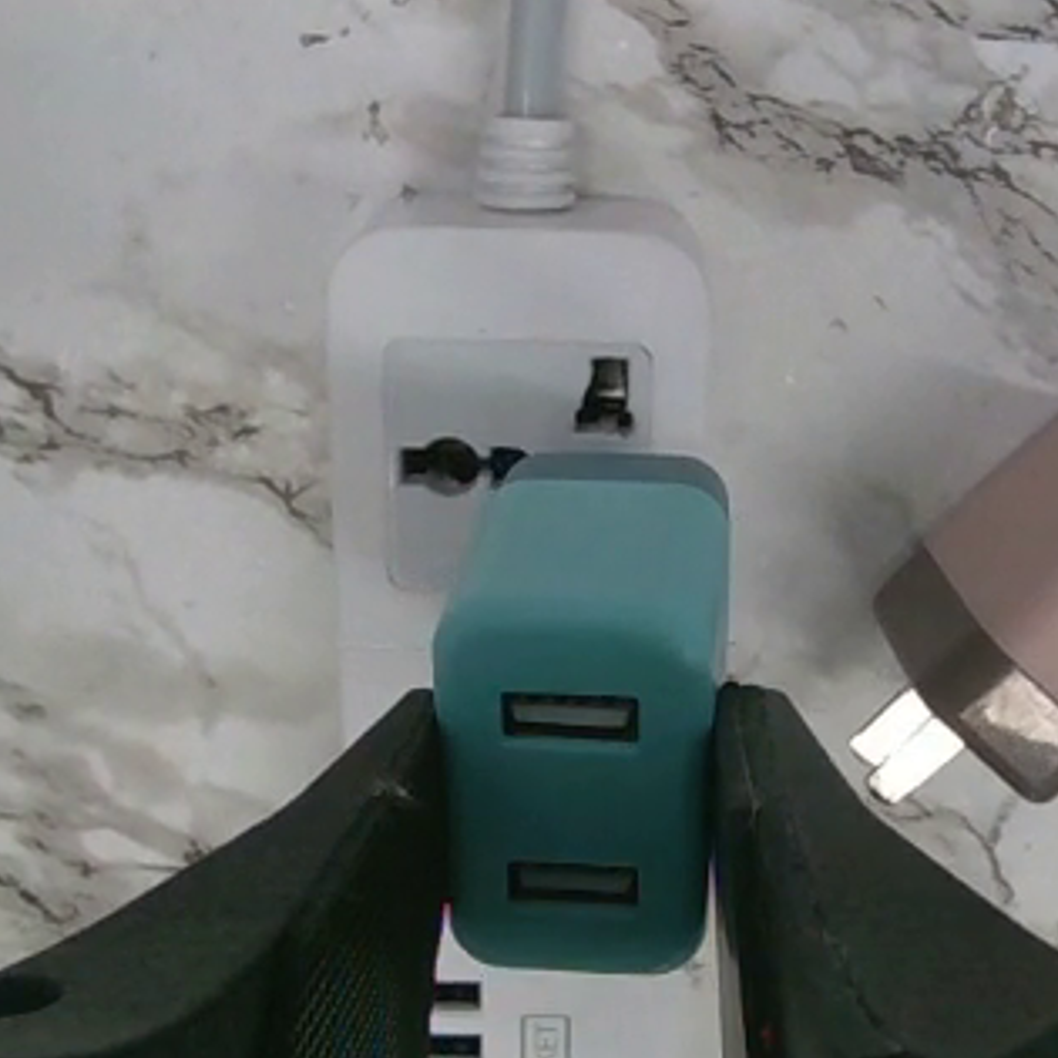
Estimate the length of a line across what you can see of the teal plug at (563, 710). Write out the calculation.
Real size: about 2.5 cm
Endpoints: (438, 704), (713, 718)
Size in pixels = sqrt((713 - 438)^2 + (718 - 704)^2) = 275 px
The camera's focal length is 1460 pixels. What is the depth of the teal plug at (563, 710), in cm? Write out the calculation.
Distance from the camera = focal length * real size / size in pixels = 1460 * 2.5 / 275 = 13.3 cm
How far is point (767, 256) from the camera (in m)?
0.210
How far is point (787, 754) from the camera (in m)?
0.121
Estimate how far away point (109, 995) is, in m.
0.072
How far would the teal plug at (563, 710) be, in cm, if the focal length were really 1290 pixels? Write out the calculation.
Distance from the camera = focal length * real size / size in pixels = 1290 * 2.5 / 275 = 11.7 cm
